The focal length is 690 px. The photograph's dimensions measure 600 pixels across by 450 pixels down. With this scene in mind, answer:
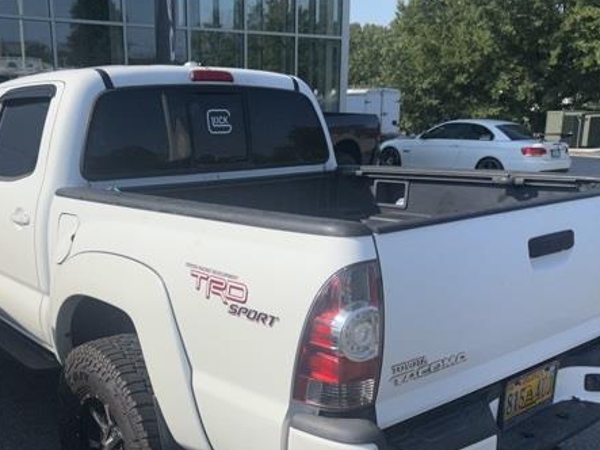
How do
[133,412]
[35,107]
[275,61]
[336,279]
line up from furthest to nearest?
[275,61]
[35,107]
[133,412]
[336,279]

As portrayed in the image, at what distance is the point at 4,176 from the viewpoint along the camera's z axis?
359cm

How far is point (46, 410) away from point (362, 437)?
9.17ft

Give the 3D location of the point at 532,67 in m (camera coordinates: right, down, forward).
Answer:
(10.31, -6.98, 31.95)

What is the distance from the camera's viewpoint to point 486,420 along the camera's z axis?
2253mm

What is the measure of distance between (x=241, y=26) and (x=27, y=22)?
5070mm

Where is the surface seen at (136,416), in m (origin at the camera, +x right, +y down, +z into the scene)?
(-0.58, 0.68, 2.39)

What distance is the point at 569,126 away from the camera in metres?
30.6

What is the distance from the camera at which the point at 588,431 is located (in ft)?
12.9

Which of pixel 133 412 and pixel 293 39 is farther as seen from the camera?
pixel 293 39

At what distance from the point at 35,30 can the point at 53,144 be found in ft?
39.0

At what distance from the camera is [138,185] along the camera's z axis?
3.41 m

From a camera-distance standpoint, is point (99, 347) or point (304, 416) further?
point (99, 347)

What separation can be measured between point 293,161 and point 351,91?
27114 millimetres

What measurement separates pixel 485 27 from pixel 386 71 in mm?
7523

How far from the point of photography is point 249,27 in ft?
55.0

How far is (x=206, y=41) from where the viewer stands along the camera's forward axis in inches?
638

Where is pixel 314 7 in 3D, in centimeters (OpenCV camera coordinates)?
(36, -547, 1783)

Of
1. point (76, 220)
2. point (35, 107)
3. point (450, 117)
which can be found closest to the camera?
point (76, 220)

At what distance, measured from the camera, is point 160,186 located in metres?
3.50

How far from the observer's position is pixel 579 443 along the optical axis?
381cm

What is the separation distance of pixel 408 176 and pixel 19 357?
2.33 metres

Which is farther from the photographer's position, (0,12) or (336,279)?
(0,12)
